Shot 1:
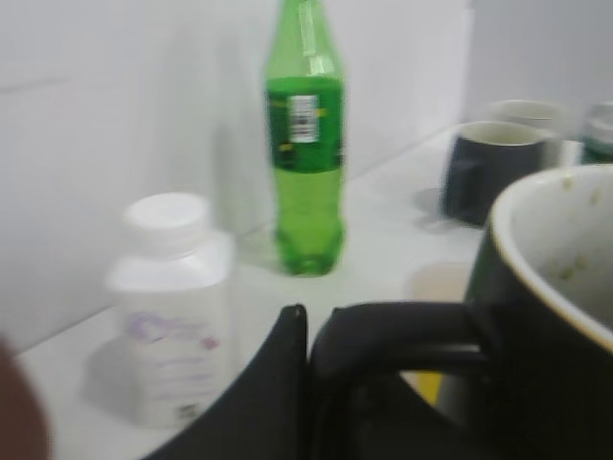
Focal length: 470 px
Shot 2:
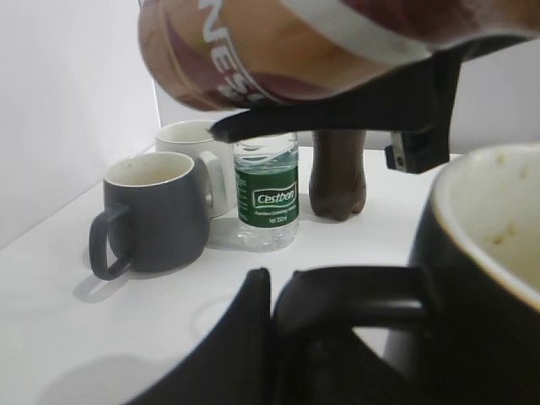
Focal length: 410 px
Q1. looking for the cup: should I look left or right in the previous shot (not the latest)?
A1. right

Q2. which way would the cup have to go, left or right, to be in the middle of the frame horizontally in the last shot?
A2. right

